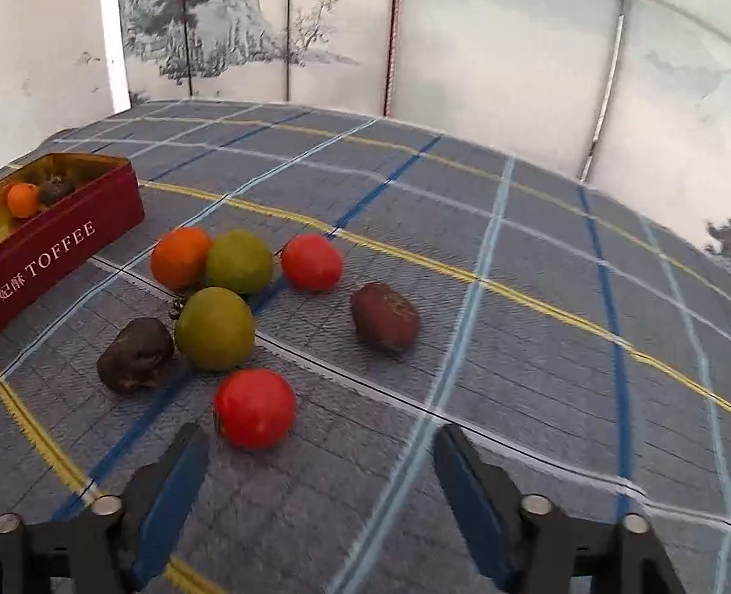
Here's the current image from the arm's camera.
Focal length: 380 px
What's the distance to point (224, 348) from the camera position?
14.7 cm

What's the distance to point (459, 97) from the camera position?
76.3 cm

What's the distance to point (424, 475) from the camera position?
13.5 cm

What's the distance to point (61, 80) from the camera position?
109.6 cm

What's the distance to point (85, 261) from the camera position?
21.4 cm

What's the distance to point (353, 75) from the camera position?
89.3 cm

